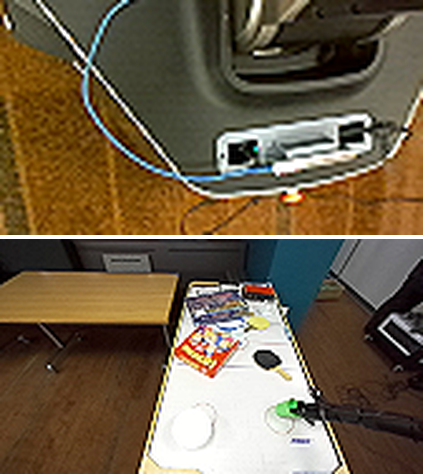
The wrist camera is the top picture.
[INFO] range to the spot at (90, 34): 34.5 centimeters
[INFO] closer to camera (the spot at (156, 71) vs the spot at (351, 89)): the spot at (156, 71)
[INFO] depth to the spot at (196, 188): 40.6 centimeters
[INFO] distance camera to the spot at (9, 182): 64.0 centimeters
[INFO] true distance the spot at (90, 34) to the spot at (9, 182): 46.3 centimeters
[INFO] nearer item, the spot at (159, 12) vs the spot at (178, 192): the spot at (159, 12)
